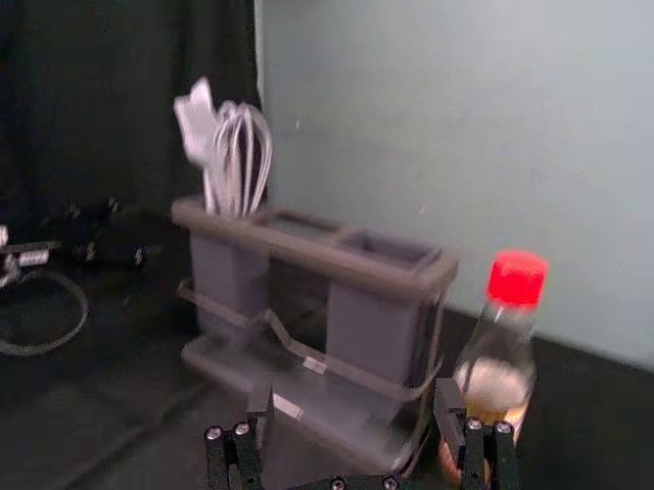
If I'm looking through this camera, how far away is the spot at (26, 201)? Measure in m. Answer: 0.738 m
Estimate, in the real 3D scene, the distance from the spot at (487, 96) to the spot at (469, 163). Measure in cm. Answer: 11.9 cm
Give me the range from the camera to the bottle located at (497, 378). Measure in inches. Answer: 9.6 in
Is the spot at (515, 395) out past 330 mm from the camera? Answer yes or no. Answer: no
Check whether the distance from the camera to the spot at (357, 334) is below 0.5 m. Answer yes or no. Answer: yes
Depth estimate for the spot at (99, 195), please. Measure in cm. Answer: 81.6 cm
